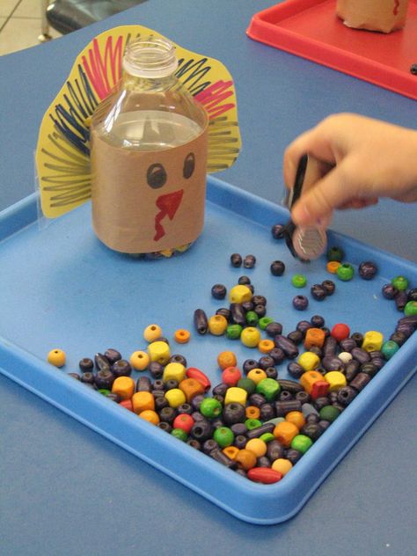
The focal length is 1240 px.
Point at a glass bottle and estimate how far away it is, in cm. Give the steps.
Location: (149, 157)
Edges: (147, 252), (150, 38)
Size in the image = √((150 − 147)² + (252 − 38)²) = 214 px
Real size ≈ 13.6 cm
Distance = focal length × real size / size in the image = 1240 × 13.6 / 214 = 78.8 cm
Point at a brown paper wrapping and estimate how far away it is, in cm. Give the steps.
Location: (144, 202)
Edges: (91, 209), (204, 183)
Size in the image = √((204 − 91)² + (209 − 183)²) = 116 px
Real size ≈ 7.4 cm
Distance = focal length × real size / size in the image = 1240 × 7.4 / 116 = 79.1 cm
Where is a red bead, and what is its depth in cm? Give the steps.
Location: (264, 475)
Edges: (247, 473), (281, 477)
Size in the image = √((281 − 247)² + (477 − 473)²) = 34 px
Real size ≈ 1.9 cm
Distance = focal length × real size / size in the image = 1240 × 1.9 / 34 = 69.3 cm
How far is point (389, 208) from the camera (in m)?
0.879
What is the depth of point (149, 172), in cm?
77.3
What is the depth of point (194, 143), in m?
0.780
